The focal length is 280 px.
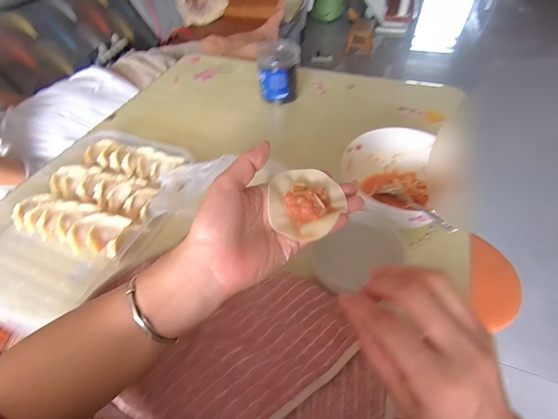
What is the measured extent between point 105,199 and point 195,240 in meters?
0.298

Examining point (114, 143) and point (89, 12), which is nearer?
point (114, 143)

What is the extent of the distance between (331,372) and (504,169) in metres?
2.286

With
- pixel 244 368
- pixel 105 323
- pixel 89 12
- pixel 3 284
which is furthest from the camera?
pixel 89 12

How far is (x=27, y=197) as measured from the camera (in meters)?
0.430

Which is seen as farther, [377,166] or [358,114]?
[358,114]

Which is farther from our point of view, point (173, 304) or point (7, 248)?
point (7, 248)

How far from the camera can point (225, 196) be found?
214mm

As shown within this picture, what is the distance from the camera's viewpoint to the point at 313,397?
26.7 centimetres

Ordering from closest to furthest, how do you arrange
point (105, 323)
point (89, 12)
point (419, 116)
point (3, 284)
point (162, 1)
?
1. point (105, 323)
2. point (3, 284)
3. point (419, 116)
4. point (89, 12)
5. point (162, 1)

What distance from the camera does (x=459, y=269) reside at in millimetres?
351

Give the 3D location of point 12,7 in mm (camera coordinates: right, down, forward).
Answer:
(-987, -749, 1040)

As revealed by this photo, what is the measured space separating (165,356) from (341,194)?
24.4 cm

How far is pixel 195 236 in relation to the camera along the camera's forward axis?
20.6 centimetres

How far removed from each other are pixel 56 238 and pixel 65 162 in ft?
0.518

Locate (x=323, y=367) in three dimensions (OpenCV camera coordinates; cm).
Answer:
(4.5, 15.9, 28.2)

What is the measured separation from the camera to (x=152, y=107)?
624 mm

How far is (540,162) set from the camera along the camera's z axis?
1.810m

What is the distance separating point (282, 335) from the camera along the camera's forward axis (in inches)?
11.92

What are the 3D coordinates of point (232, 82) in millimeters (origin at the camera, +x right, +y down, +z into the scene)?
(-113, -308, 678)

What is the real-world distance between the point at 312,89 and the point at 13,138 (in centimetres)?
86.3

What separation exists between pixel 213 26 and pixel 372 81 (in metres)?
1.505

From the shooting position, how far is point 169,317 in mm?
210
